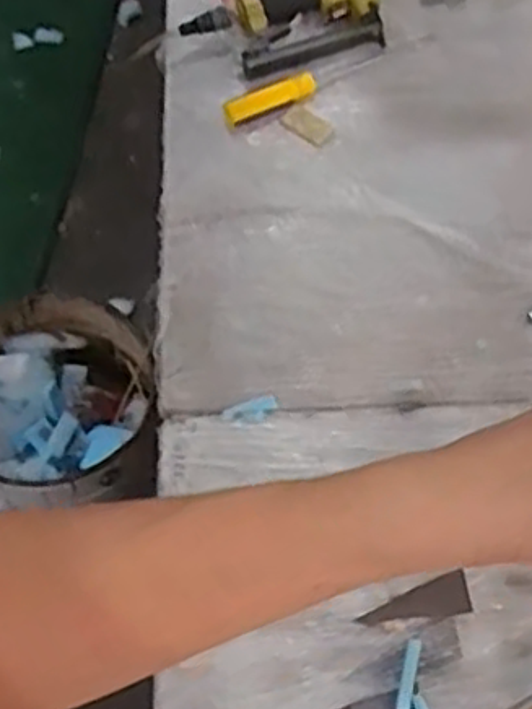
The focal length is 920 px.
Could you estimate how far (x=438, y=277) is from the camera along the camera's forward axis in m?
1.02

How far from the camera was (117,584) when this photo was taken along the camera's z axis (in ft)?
1.00

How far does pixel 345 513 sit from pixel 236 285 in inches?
29.20

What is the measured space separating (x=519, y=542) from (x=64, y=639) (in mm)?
157

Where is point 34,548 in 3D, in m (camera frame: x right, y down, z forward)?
(-0.079, 0.067, 0.318)

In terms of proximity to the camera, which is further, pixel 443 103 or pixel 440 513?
pixel 443 103

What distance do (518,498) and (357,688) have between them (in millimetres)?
576

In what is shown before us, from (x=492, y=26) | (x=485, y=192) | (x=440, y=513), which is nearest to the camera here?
(x=440, y=513)

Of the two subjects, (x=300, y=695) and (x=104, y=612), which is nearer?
(x=104, y=612)

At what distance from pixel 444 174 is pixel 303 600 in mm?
851

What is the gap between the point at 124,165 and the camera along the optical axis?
1.84 meters

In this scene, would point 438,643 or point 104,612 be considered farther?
point 438,643

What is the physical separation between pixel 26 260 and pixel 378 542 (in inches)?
62.95

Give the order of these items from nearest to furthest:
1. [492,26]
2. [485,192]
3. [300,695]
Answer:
[300,695] < [485,192] < [492,26]

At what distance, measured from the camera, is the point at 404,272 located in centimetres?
102.2

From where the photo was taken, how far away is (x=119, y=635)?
1.015ft

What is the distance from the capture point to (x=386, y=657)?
790 mm

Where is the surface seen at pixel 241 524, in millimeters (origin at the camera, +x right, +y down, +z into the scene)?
(-8, 54, 289)

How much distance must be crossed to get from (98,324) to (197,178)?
1.226ft

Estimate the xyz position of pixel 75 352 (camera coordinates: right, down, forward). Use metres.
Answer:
(-0.270, 0.002, 1.363)

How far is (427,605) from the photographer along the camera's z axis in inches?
32.17

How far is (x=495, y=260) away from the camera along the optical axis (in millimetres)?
1016

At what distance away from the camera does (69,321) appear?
1.37 meters
